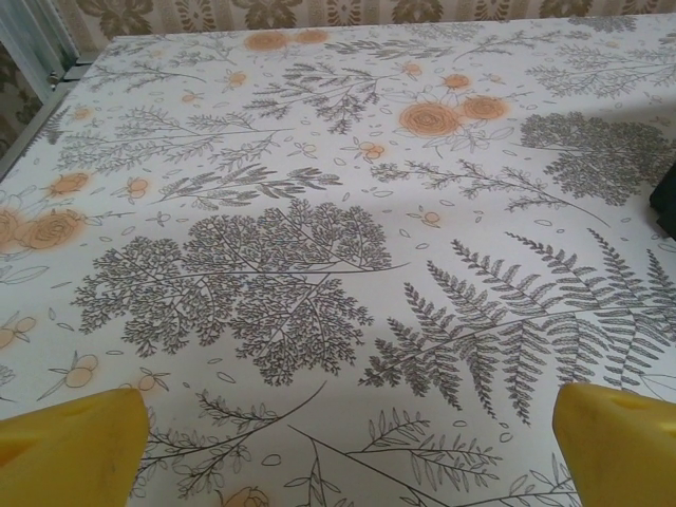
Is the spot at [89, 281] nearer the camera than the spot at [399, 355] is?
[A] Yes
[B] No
[B]
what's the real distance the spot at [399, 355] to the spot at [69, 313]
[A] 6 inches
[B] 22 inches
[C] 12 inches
[A]
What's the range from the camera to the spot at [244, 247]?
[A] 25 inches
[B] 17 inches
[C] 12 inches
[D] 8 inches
[D]
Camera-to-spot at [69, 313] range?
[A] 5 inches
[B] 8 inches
[B]
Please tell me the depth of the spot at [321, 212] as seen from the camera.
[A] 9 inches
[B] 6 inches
[A]
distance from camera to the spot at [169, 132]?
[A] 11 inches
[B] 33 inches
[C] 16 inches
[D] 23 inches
[A]
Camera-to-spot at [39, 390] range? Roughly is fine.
7 inches.
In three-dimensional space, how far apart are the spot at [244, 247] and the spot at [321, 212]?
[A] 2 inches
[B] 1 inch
[A]
